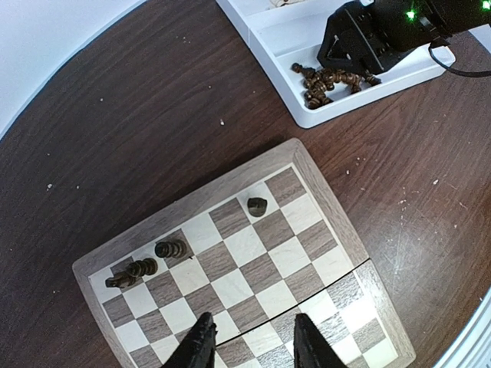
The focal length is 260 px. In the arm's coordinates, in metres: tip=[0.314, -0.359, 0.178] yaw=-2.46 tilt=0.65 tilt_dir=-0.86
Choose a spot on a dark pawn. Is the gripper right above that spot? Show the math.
Dark pawn: pixel (256, 205)
Going straight down, the gripper lands at: (258, 282)
Error right in the picture ~ -0.002 m
Error up in the picture ~ 0.066 m
Picture right, in the arm's axes = (cos(yaw), sin(yaw)) = (cos(-2.46), sin(-2.46)) = (-0.777, -0.630)
Picture up, in the arm's axes = (-sin(yaw), cos(yaw)) = (0.630, -0.777)
Move = error right * picture right + error up * picture up = -0.002 * (-0.777, -0.630) + 0.066 * (0.630, -0.777) = (0.043, -0.050) m
Goal = tip + move = (0.314, -0.359) + (0.043, -0.050) = (0.357, -0.409) m
Distance to move = sqrt(0.043**2 + (-0.050)**2) = 0.066 m
Lined up (within 0.02 m)? 0.066 >= 0.02, so no
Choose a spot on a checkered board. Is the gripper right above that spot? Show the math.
Checkered board: pixel (249, 268)
Going straight down, the gripper lands at: (258, 282)
Error right in the picture ~ -0.008 m
Error up in the picture ~ 0.013 m
Picture right, in the arm's axes = (cos(yaw), sin(yaw)) = (cos(-2.46), sin(-2.46)) = (-0.777, -0.630)
Picture up, in the arm's axes = (-sin(yaw), cos(yaw)) = (0.630, -0.777)
Move = error right * picture right + error up * picture up = -0.008 * (-0.777, -0.630) + 0.013 * (0.630, -0.777) = (0.014, -0.005) m
Goal = tip + move = (0.314, -0.359) + (0.014, -0.005) = (0.328, -0.364) m
Distance to move = sqrt(0.014**2 + (-0.005)**2) = 0.015 m
Lined up (within 0.02 m)? 0.015 < 0.02, so yes
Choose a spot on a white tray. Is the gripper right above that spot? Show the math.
White tray: pixel (284, 36)
Going straight down, the gripper lands at: (258, 282)
Error right in the picture ~ 0.034 m
Error up in the picture ~ 0.304 m
Picture right, in the arm's axes = (cos(yaw), sin(yaw)) = (cos(-2.46), sin(-2.46)) = (-0.777, -0.630)
Picture up, in the arm's axes = (-sin(yaw), cos(yaw)) = (0.630, -0.777)
Move = error right * picture right + error up * picture up = 0.034 * (-0.777, -0.630) + 0.304 * (0.630, -0.777) = (0.165, -0.258) m
Goal = tip + move = (0.314, -0.359) + (0.165, -0.258) = (0.479, -0.617) m
Distance to move = sqrt(0.165**2 + (-0.258)**2) = 0.306 m
Lined up (within 0.02 m)? 0.306 >= 0.02, so no
